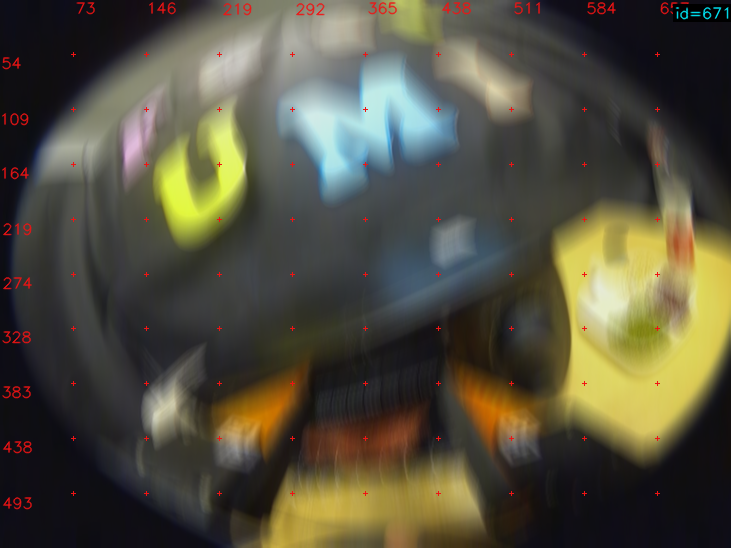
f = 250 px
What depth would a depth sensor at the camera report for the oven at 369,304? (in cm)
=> 15
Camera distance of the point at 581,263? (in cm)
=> 30
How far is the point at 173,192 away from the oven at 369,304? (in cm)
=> 64
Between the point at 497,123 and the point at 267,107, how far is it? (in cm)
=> 52
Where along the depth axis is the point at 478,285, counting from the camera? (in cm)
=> 11
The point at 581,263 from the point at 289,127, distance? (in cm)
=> 64
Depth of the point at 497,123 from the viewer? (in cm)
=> 38
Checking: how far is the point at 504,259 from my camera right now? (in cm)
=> 11
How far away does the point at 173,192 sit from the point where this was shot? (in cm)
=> 45
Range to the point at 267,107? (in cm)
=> 40
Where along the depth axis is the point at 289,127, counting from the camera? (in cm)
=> 42
